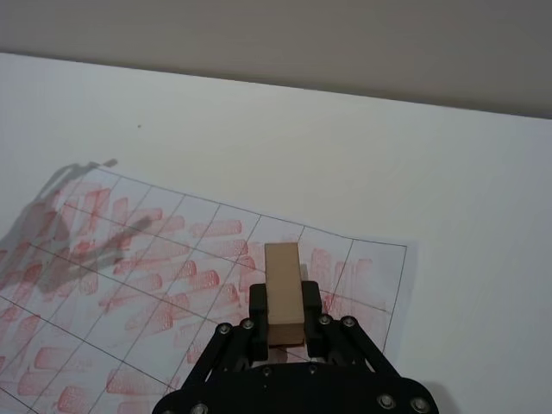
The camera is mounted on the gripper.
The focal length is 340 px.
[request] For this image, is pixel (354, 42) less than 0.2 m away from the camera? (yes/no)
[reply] No
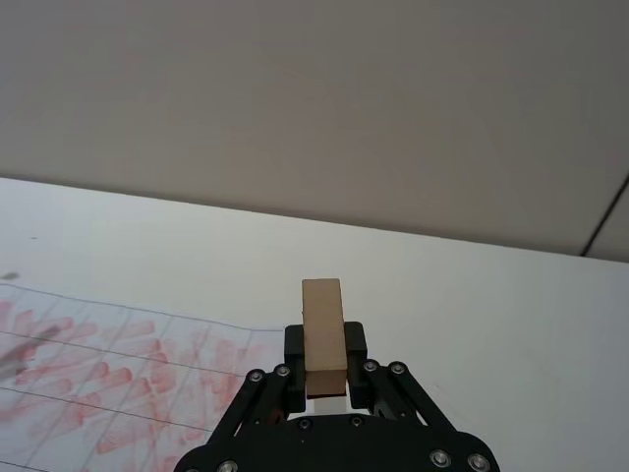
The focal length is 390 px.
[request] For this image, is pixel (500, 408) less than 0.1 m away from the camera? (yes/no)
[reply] No
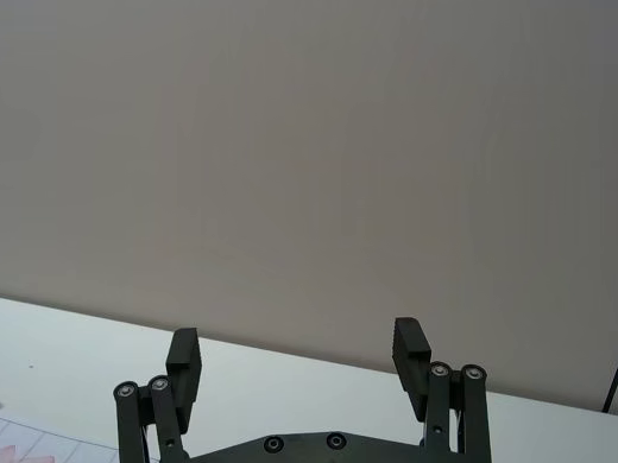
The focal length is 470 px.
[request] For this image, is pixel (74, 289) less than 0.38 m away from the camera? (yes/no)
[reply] No
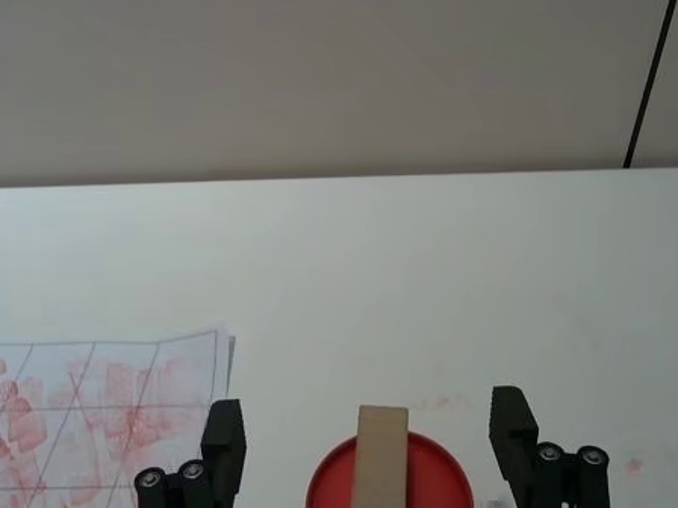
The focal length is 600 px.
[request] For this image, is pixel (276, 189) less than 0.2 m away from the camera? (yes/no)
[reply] No
